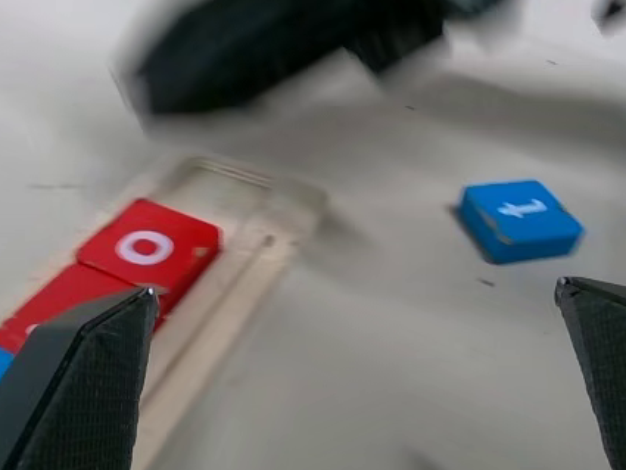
Of the spot at (112,357) and the spot at (364,227), the shallower in depth is the spot at (112,357).
Of the spot at (81,296) and the spot at (67,209), the shallower in depth is the spot at (81,296).
The distance between the lens and the spot at (399,52) is 178 millimetres.
The depth of the spot at (295,252) is 177 millimetres.
